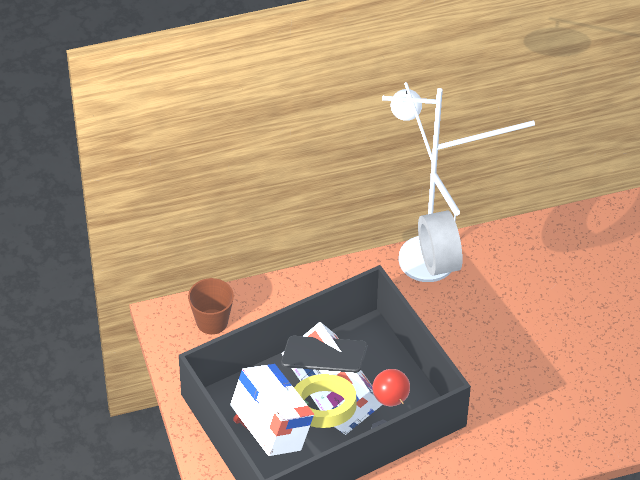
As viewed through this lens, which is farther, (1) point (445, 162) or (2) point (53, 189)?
(2) point (53, 189)

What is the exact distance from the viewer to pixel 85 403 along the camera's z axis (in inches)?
189.76

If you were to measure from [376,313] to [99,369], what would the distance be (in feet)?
3.732

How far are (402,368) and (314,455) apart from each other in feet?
0.788

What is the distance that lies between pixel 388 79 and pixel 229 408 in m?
0.790

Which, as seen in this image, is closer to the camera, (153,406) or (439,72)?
(439,72)

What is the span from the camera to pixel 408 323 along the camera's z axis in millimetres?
3809

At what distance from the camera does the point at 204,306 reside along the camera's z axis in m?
3.913

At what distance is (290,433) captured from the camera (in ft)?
11.807

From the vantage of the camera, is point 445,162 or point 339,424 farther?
point 445,162

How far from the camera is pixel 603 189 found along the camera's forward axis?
4690 mm

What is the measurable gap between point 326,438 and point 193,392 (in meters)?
0.243

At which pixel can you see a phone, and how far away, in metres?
[324,354], 3.745 metres

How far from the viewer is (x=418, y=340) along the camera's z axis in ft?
12.459

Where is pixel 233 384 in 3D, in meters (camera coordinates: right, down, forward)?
(-0.152, 0.253, 3.821)

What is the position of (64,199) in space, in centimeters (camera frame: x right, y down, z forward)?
(-60.8, -9.6, 518.8)

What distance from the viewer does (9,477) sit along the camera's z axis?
4697 millimetres

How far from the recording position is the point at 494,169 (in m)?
4.524
